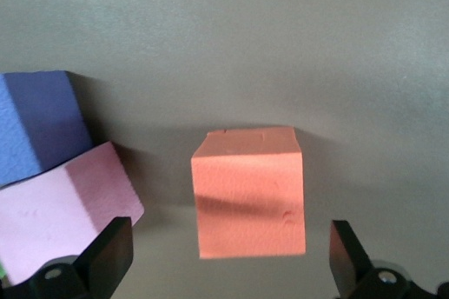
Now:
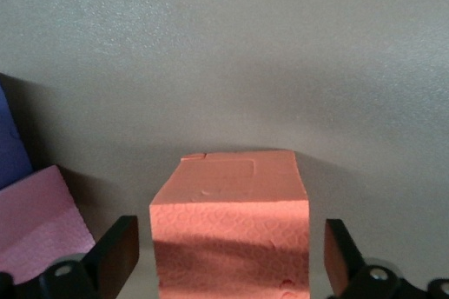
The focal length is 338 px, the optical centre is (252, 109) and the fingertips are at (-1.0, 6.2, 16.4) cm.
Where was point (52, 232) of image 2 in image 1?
[113, 189]
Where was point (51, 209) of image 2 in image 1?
[110, 173]
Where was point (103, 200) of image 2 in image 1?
[147, 168]
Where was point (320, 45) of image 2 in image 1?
[312, 45]
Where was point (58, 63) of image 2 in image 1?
[113, 63]
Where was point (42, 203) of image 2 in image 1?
[104, 169]
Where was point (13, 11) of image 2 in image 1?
[79, 24]
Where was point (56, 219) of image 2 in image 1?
[114, 180]
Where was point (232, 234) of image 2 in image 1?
[248, 178]
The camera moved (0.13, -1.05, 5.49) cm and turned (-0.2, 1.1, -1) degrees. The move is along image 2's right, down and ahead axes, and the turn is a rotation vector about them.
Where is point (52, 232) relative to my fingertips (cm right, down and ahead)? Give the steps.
Same point in image 1: (113, 189)
Lens distortion: small
Corrected for the turn = (113, 189) rotated by (0.2, -1.1, 1) degrees = (104, 186)
Parallax in x = 104 − 52 = 52 px
Pixels from centre = 104 − 252 = -148 px
Depth = (focal length × move right − pixels from centre × move ahead) / parallax = (338 × 0.13 − (-148) × 5.49) / 52 = (43.94 − (-812.52)) / 52 = 856.46 / 52 = 16.5 cm
Right of the camera ≈ -9.9 cm
Down from the camera ≈ 6.1 cm
Offset = (right, down, depth) − fingertips = (-9.9, 6.1, 16.5) − (-1.0, 6.2, 16.4) = (-8.9, -0.1, 0.1) cm
If I closed now, would that point be between the fingertips? no
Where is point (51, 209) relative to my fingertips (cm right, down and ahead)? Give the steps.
Same point in image 1: (110, 173)
Lens distortion: small
Corrected for the turn = (110, 173) rotated by (0.2, -1.1, 1) degrees = (101, 170)
Parallax in x = 101 − 51 = 50 px
Pixels from centre = 101 − 252 = -151 px
Depth = (focal length × move right − pixels from centre × move ahead) / parallax = (338 × 0.13 − (-151) × 5.49) / 50 = (43.94 − (-828.99)) / 50 = 872.93 / 50 = 17.5 cm
Right of the camera ≈ -10.6 cm
Down from the camera ≈ 5.3 cm
Offset = (right, down, depth) − fingertips = (-10.6, 5.3, 17.5) − (-1.0, 6.2, 16.4) = (-9.6, -0.9, 1.1) cm
If I closed now, would that point be between the fingertips? no
